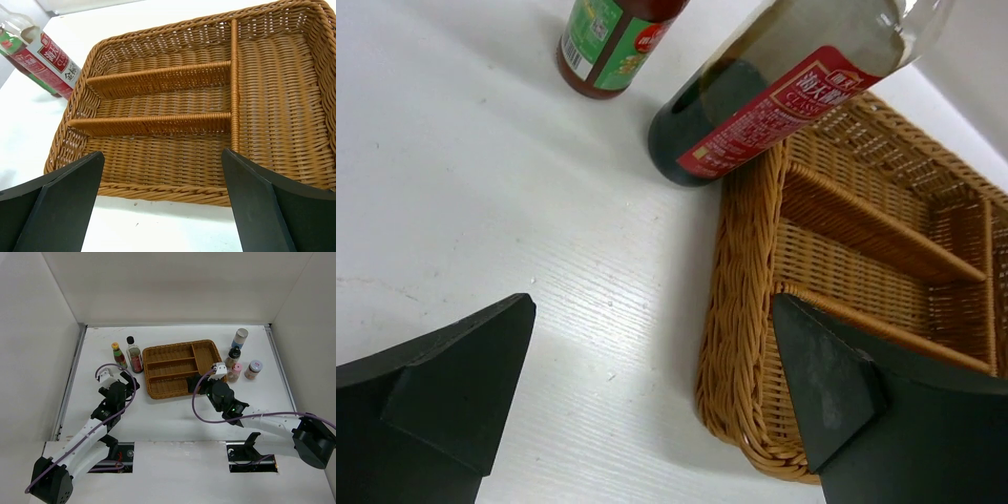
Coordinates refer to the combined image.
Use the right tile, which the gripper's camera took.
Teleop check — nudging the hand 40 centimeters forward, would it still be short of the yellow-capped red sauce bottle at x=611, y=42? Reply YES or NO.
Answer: NO.
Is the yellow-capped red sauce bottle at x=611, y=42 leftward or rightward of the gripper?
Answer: Left.
